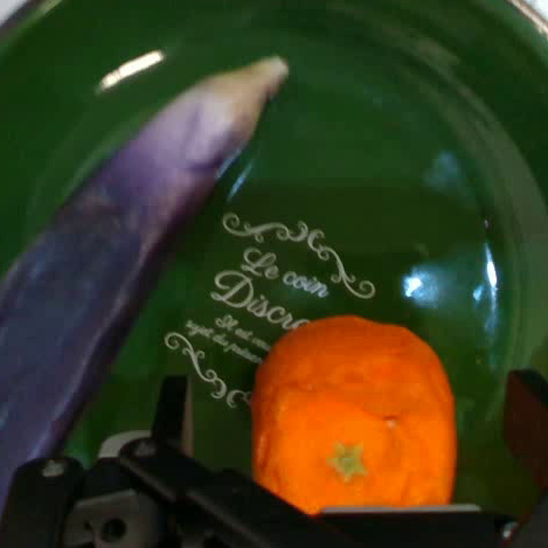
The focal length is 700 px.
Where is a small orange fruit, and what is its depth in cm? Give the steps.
Position in the image: (354, 404)
Edge pixels: (251, 416), (455, 411)
Apparent span = √((455 - 251)² + (416 - 411)²) = 204 px
Actual span ≈ 5.5 cm
Distance from the camera = focal length × actual span / apparent span = 700 × 5.5 / 204 = 18.9 cm
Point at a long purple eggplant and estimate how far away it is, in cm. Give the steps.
Position in the image: (87, 307)
Edge pixels: (10, 268), (119, 340)
Apparent span = √((119 - 10)² + (340 - 268)²) = 131 px
Actual span ≈ 3.6 cm
Distance from the camera = focal length × actual span / apparent span = 700 × 3.6 / 131 = 19.2 cm
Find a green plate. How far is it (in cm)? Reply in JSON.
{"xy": [424, 131], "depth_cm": 22.4}
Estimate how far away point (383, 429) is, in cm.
18.3
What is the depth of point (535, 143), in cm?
21.0
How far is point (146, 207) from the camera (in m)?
0.201
